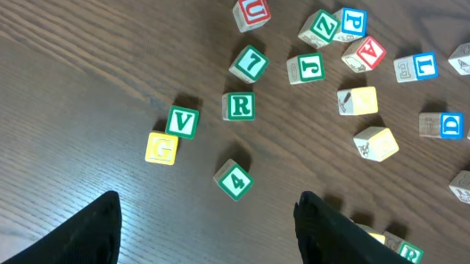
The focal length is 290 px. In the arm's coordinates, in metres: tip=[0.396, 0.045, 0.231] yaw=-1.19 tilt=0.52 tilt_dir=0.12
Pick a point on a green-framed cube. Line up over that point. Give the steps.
Green-framed cube: pixel (183, 117)
Going straight down, the gripper lands at: (174, 147)
Gap right in the image ≈ 0.008 m
Gap up in the image ≈ 0.031 m
Image right, in the arm's axes = (cos(yaw), sin(yaw)) = (cos(-1.19), sin(-1.19)) = (0.372, -0.928)
Image up, in the arm's axes = (-sin(yaw), cos(yaw)) = (0.928, 0.372)
Move = gap right × image right + gap up × image up = 0.008 × (0.372, -0.928) + 0.031 × (0.928, 0.372) = (0.032, 0.004) m
Target = tip + move = (0.396, 0.045) + (0.032, 0.004) = (0.428, 0.049) m
Distance to move = √(0.032² + 0.004²) = 0.032 m
Lined up to begin with (within 0.02 m)? 0.032 ≥ 0.02, so no
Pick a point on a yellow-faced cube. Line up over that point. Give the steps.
Yellow-faced cube: pixel (163, 142)
Going straight down, the gripper lands at: (174, 147)
Gap right in the image ≈ -0.011 m
Gap up in the image ≈ 0.004 m
Image right, in the arm's axes = (cos(yaw), sin(yaw)) = (cos(-1.19), sin(-1.19)) = (0.372, -0.928)
Image up, in the arm's axes = (-sin(yaw), cos(yaw)) = (0.928, 0.372)
Move = gap right × image right + gap up × image up = -0.011 × (0.372, -0.928) + 0.004 × (0.928, 0.372) = (0.000, 0.012) m
Target = tip + move = (0.396, 0.045) + (0.000, 0.012) = (0.396, 0.057) m
Distance to move = √(0.000² + 0.012²) = 0.012 m
Lined up to begin with (within 0.02 m)? 0.012 < 0.02, so yes
